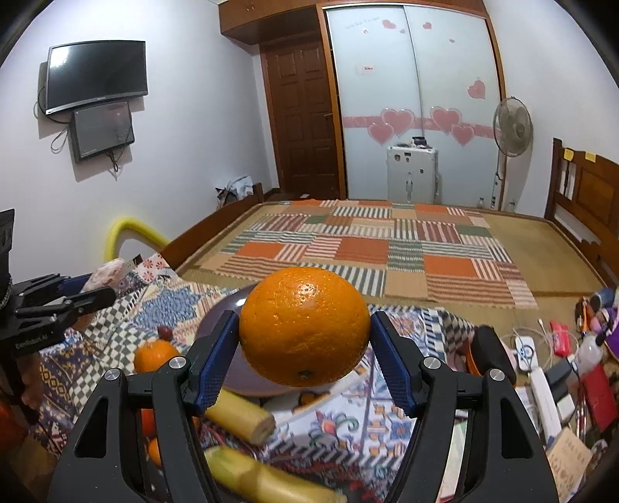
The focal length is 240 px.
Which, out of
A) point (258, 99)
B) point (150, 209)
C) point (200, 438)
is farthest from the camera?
point (258, 99)

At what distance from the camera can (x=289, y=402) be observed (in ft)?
0.679

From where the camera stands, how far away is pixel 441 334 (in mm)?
249

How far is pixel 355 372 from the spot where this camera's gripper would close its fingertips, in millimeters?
144

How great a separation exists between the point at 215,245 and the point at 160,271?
0.321m

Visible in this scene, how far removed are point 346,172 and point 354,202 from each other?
867 mm

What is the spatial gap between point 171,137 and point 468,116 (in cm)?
231.1

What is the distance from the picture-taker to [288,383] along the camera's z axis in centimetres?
10.2

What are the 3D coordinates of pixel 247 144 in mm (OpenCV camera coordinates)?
(-589, -1206, 2326)

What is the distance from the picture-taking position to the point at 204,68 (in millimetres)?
1485

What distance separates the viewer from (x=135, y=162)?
3.727 ft

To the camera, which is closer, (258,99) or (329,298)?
(329,298)

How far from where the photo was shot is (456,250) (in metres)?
0.736

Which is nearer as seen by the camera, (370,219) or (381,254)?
(381,254)

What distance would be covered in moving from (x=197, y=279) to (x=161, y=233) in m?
0.885

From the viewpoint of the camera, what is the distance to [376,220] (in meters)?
1.023

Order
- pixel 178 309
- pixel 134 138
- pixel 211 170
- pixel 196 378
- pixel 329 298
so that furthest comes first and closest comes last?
pixel 211 170 → pixel 134 138 → pixel 178 309 → pixel 329 298 → pixel 196 378

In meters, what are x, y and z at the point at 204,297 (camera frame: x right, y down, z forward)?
(-0.169, 0.070, 0.386)

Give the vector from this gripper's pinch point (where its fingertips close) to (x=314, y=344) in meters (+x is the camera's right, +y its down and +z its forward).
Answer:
(0.004, -0.002, -0.038)

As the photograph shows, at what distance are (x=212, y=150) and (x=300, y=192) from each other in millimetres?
1288

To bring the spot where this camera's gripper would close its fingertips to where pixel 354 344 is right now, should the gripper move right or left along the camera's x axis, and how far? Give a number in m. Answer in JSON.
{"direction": "right", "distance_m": 0.021}

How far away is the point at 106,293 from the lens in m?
0.151

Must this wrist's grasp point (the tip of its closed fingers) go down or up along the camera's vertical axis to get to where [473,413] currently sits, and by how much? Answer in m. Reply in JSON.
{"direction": "down", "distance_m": 0.018}

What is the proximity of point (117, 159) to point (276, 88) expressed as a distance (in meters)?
2.042

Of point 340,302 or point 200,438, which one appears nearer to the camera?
point 340,302

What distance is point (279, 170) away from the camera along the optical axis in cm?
281.6

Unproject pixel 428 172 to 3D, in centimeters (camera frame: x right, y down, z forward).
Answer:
(87.1, -58.2, 141.2)
